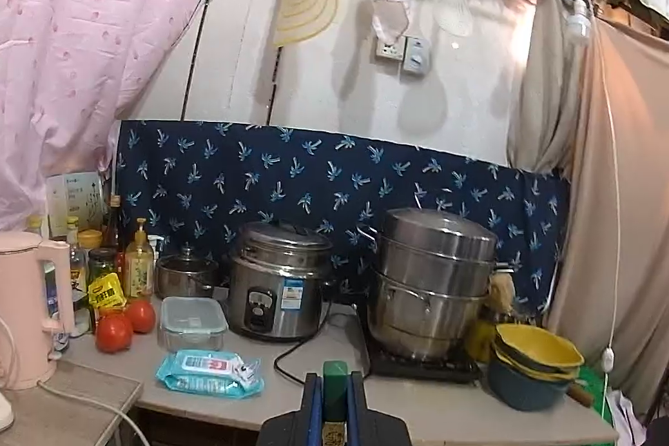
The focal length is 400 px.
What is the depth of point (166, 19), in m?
0.928
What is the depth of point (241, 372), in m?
0.739
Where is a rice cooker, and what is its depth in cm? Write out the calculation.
Pixel: (278, 291)
Opposite edges: (231, 276), (321, 289)
Span in pixels = sqrt((321 - 231)^2 + (289 - 276)^2) = 91 px
Real span ≈ 22.0 cm
Distance = focal length * real span / span in pixels = 400 * 22.0 / 91 = 96.7 cm
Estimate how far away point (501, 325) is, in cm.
92.7
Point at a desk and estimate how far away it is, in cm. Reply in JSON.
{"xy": [462, 417], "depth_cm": 76.9}
